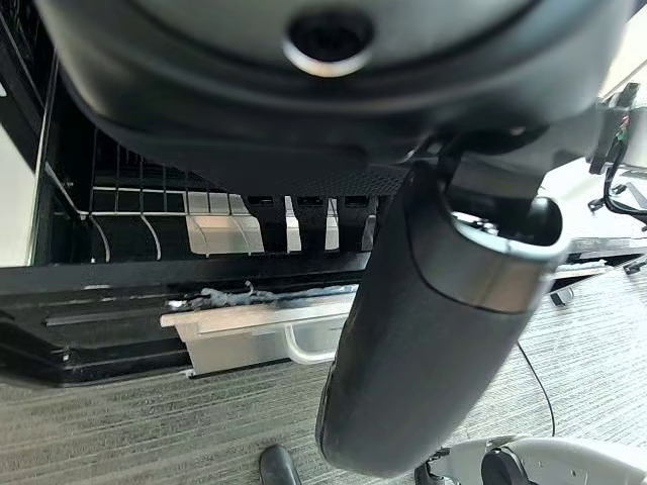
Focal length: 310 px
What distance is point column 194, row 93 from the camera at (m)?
Roughly 0.047 metres

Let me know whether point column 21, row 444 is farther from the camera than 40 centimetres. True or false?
True

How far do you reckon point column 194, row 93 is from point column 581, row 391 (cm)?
Roughly 128.6 centimetres

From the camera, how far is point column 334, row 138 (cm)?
Roughly 5.5 centimetres

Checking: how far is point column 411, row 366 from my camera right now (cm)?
Roughly 7.1 centimetres

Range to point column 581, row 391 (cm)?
Roughly 95.7 centimetres

